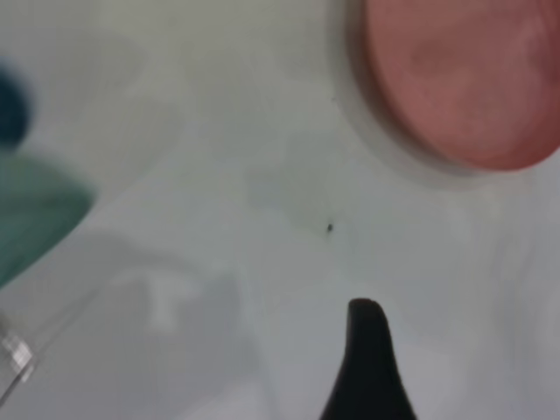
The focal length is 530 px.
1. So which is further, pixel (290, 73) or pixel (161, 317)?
pixel (290, 73)
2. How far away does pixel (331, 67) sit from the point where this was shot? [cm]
36.2
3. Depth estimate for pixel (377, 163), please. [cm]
37.0
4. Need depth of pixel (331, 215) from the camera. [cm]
35.1
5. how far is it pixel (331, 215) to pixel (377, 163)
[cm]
5.3
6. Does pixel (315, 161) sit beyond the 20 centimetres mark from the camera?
Yes.
